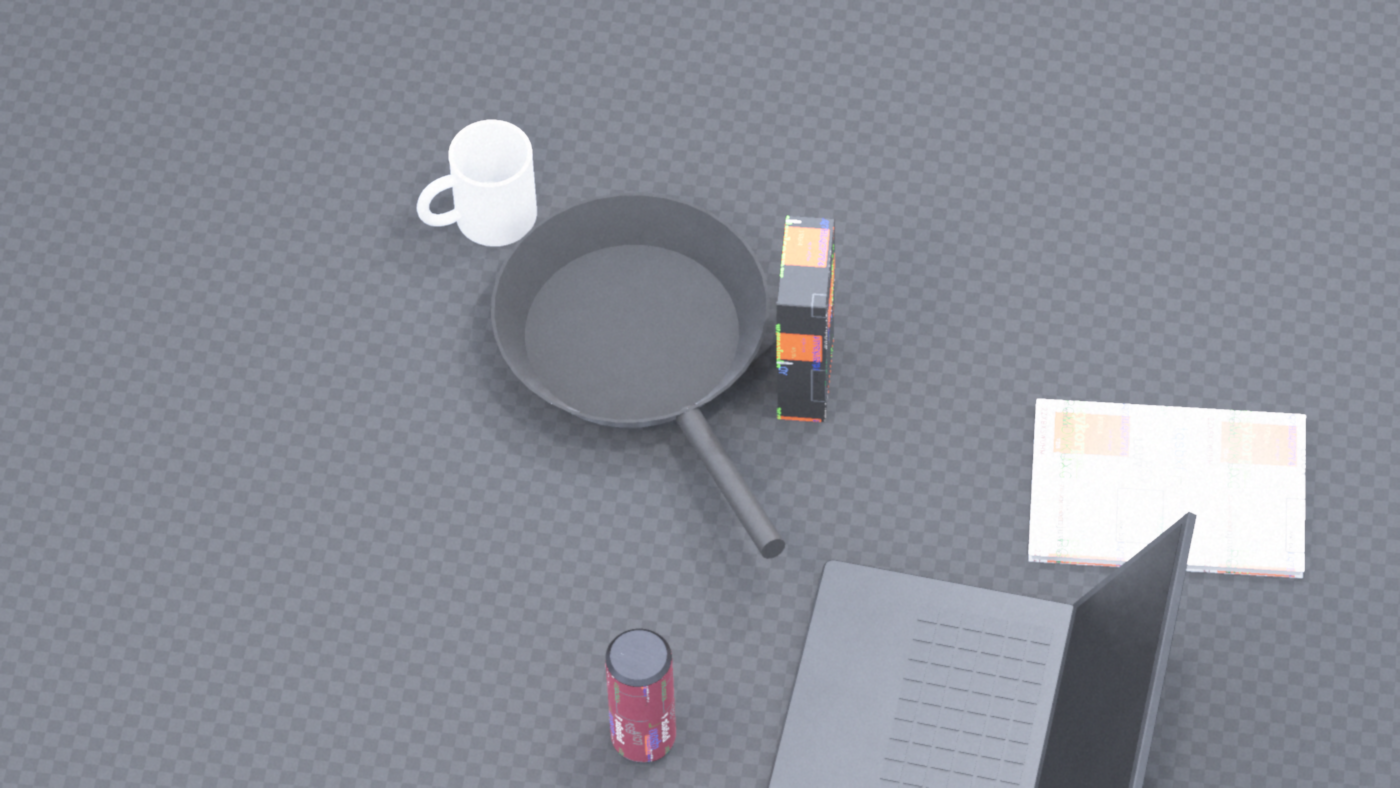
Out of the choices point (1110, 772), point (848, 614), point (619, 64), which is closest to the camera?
point (1110, 772)

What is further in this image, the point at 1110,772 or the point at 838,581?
the point at 838,581

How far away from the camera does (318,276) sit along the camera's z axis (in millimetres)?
3851

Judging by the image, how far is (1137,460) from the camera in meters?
3.72

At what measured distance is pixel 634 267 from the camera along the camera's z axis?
384.5 cm

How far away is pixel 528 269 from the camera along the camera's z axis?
3821mm

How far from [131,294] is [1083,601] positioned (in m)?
0.88

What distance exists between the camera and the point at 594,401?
376.9cm

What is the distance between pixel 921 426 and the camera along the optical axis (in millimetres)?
3753

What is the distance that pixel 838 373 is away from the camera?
3784 millimetres

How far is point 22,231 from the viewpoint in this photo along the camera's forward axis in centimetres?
388.5

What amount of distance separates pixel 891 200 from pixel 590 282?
0.916ft

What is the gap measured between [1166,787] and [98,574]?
0.91 m

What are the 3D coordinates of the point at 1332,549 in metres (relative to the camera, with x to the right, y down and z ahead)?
(0.530, 0.130, 3.677)

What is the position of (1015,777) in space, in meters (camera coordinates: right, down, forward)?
(0.255, 0.310, 3.550)

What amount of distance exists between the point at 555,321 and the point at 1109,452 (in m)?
0.49

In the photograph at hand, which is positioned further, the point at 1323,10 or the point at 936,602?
the point at 1323,10
